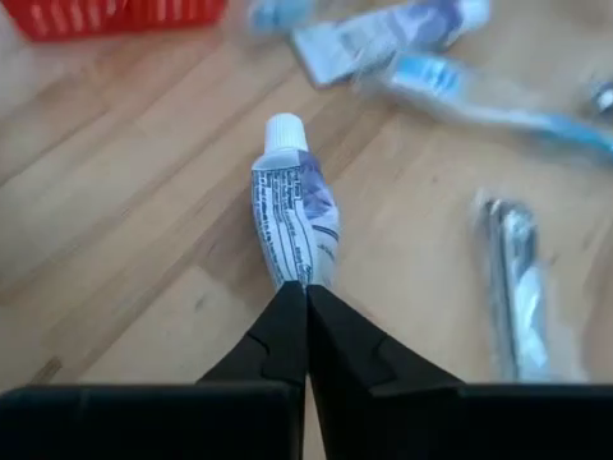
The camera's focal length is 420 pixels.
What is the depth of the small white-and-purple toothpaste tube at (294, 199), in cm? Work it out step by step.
Real size ≈ 2.6 cm
Edges: (253, 202), (332, 198)
Size in the image = √((332 - 253)² + (202 - 198)²) = 79 px
Depth = focal length × real size / size in the image = 420 × 2.6 / 79 = 13.8 cm
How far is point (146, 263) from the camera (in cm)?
14.3
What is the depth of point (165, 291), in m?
0.14
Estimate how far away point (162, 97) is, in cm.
17.4
